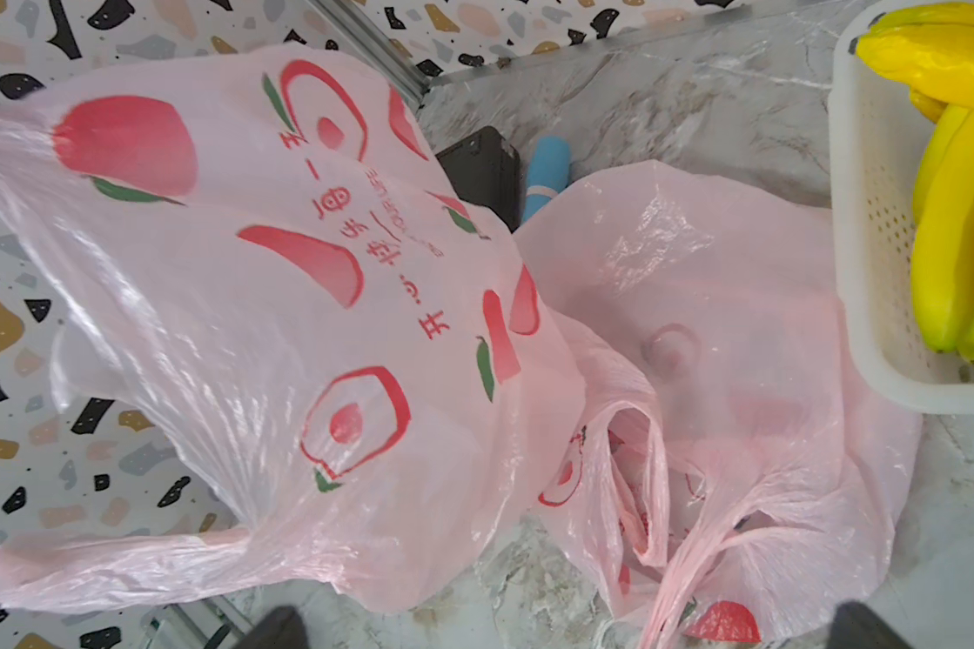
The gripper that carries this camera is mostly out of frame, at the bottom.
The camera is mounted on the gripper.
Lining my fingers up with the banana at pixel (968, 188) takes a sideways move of 211 millimeters right.
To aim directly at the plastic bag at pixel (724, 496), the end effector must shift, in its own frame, down.
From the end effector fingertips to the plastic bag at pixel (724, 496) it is 325 millimeters.
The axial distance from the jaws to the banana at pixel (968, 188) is 245 millimeters.
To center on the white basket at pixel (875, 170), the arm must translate right.
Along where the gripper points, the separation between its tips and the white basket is 306 millimeters.
